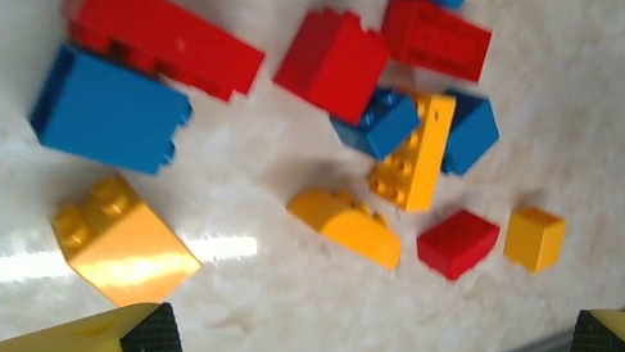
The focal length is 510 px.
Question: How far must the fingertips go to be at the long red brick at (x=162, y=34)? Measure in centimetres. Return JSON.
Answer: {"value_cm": 12.6}

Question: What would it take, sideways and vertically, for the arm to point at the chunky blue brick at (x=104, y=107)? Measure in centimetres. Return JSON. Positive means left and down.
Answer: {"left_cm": 8.8, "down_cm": -1.2}

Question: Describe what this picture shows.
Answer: Red, blue and yellow toy building bricks are scattered on a pale, shiny mottled surface, with parts of a gripper visible along the bottom edge.

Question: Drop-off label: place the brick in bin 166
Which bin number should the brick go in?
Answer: Bin 166

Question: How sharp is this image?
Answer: Somewhat blurry, with soft edges.

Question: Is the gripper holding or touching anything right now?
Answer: No, the gripper does not appear to be holding anything.

